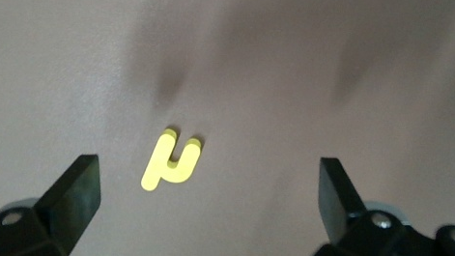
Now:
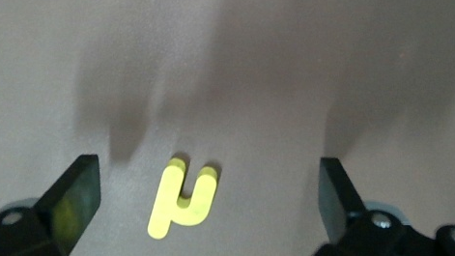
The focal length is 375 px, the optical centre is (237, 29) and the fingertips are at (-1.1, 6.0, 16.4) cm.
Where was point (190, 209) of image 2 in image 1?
[177, 170]
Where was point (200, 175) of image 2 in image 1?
[187, 144]
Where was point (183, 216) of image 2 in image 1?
[170, 175]
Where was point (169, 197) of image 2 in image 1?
[161, 159]
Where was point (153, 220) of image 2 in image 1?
[146, 175]
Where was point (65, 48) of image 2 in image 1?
[90, 32]
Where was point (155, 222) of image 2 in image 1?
[147, 177]
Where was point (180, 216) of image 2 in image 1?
[168, 175]
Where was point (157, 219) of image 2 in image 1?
[150, 175]
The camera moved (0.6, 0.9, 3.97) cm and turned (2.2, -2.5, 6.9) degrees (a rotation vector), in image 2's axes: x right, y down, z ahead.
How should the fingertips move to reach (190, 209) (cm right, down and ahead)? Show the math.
In image 1: (177, 170)
Lens distortion: small
Without the rotation = (177, 170) rotated by (-2.2, 2.5, -6.9) degrees = (211, 191)
Parallax in x = 211 - 190 = 21 px
Pixels from centre = 211 - 237 = -26 px
Depth = (focal length · move right - pixels from centre · move ahead) / parallax = (375 · 0.6 - (-26) · 3.97) / 21 = (225 - (-103.22)) / 21 = 328.22 / 21 = 15.6 cm
Right of the camera = (x - centre x) · depth / focal length = (190 - 237) · 15.6 / 375 = -2.0 cm
Down from the camera = (y - centre y) · depth / focal length = (209 - 29) · 15.6 / 375 = 7.5 cm
From the fingertips = (right, down, depth) - fingertips = (-2.0, 7.5, 15.6) - (-1.1, 6.0, 16.4) = (-0.9, 1.5, -0.8) cm
Between the fingers? maybe
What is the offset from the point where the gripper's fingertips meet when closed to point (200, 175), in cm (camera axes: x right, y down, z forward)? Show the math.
In image 1: (187, 144)
Lens distortion: small
Without the rotation = (187, 144) rotated by (-2.2, 2.5, -6.9) degrees = (218, 164)
Parallax in x = 218 - 200 = 18 px
Pixels from centre = 218 - 237 = -19 px
Depth = (focal length · move right - pixels from centre · move ahead) / parallax = (375 · 0.6 - (-19) · 3.97) / 18 = (225 - (-75.43)) / 18 = 300.43 / 18 = 16.7 cm
Right of the camera = (x - centre x) · depth / focal length = (200 - 237) · 16.7 / 375 = -1.6 cm
Down from the camera = (y - centre y) · depth / focal length = (175 - 29) · 16.7 / 375 = 6.5 cm
From the fingertips = (right, down, depth) - fingertips = (-1.6, 6.5, 16.7) - (-1.1, 6.0, 16.4) = (-0.5, 0.5, 0.3) cm
Between the fingers? yes
